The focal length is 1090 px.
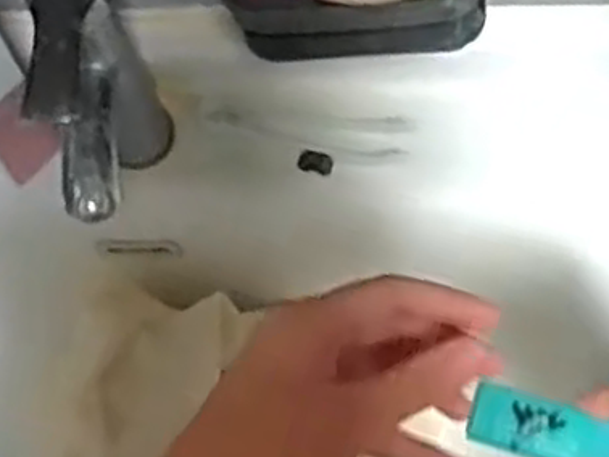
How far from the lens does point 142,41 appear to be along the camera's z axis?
0.685 metres

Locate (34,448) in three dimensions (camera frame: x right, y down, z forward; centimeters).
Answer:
(-18.2, 14.8, 75.4)

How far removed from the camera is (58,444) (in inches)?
29.64

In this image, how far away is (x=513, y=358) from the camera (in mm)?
715

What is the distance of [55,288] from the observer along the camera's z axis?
768 millimetres

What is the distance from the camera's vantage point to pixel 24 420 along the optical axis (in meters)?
0.756

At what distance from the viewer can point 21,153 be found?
2.245ft

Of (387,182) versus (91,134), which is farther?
(387,182)

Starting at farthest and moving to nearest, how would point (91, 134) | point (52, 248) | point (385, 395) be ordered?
1. point (52, 248)
2. point (91, 134)
3. point (385, 395)

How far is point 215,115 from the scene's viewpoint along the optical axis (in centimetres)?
70.7

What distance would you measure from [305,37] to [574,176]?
226mm

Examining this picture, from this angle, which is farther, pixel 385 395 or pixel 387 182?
pixel 387 182

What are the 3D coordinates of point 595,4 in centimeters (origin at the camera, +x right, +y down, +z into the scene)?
(18.6, -14.3, 68.5)

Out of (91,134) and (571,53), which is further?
(571,53)

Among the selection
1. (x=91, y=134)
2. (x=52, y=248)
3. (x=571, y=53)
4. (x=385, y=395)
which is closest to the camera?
(x=385, y=395)

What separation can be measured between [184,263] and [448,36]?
0.883 feet

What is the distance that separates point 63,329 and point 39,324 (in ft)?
0.056

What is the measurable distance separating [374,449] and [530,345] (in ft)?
1.162

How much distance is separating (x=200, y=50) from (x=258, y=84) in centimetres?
4.3

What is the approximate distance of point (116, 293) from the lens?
0.748 meters

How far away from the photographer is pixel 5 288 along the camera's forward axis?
2.513 feet

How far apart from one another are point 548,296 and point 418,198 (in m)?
0.105

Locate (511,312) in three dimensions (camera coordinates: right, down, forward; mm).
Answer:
(135, 55, 712)
